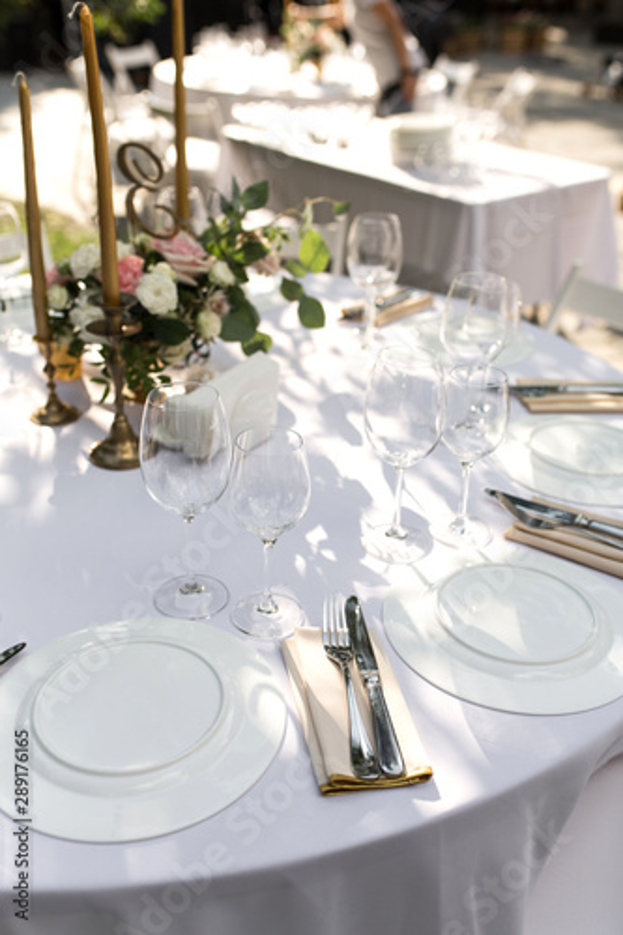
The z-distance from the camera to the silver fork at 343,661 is 132.0 centimetres.
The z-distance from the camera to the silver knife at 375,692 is 128.6 centimetres.
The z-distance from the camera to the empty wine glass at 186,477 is 139.2 centimetres.
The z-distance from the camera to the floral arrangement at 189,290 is 172.0 centimetres.
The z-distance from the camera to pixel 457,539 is 153.0 centimetres.
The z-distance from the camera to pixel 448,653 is 134.9 centimetres.
